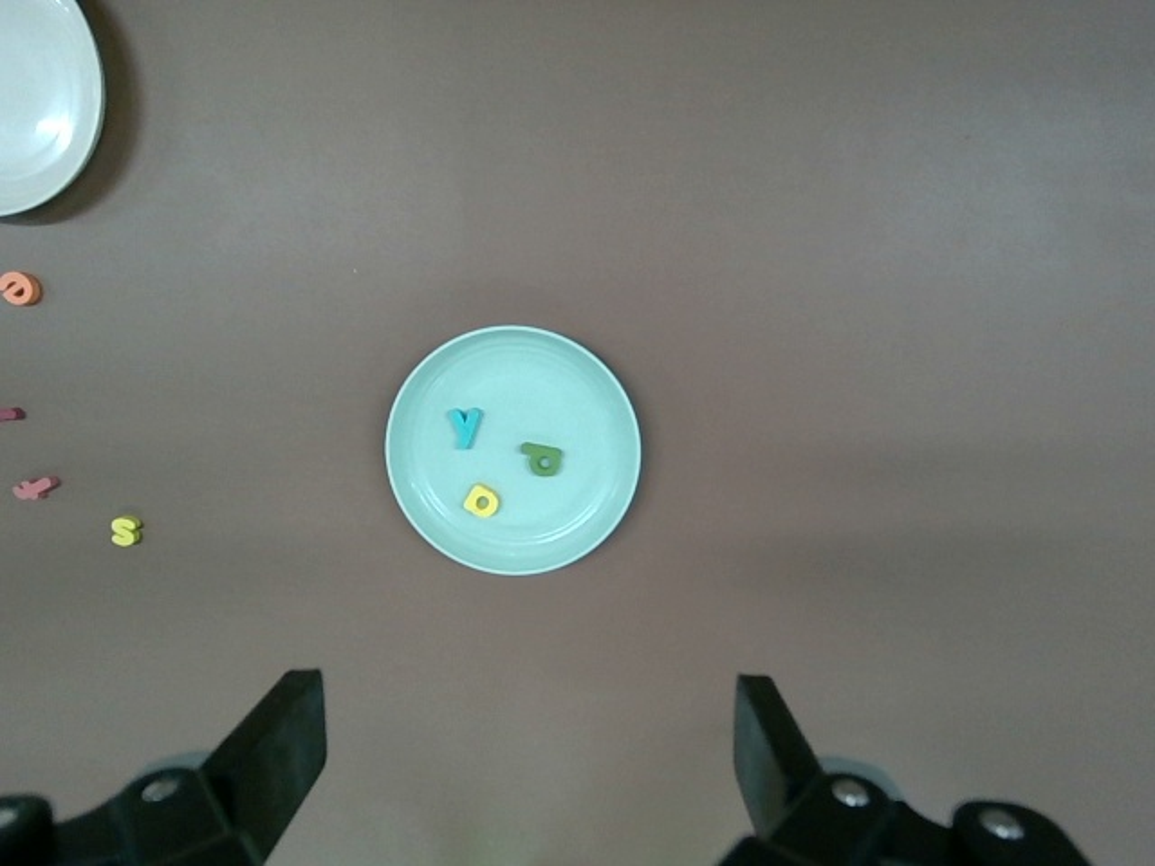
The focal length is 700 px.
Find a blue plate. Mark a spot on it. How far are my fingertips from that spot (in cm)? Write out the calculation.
Where the fingertips would meet: pixel (536, 690), depth ≈ 16.4 cm
Blue plate: pixel (482, 482), depth ≈ 56.9 cm
Forward = object depth − fingertip depth = 56.9 − 16.4 = 40.5 cm
Right of the fingertips ≈ -7.0 cm
Down from the fingertips ≈ -2.2 cm
Total distance = √(forward² + right² + down²) = √(40.5² + (-7.0)² + (-2.2)²) = 41.2 cm
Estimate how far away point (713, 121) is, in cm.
51.5
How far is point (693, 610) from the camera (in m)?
0.59
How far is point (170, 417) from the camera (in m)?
0.57
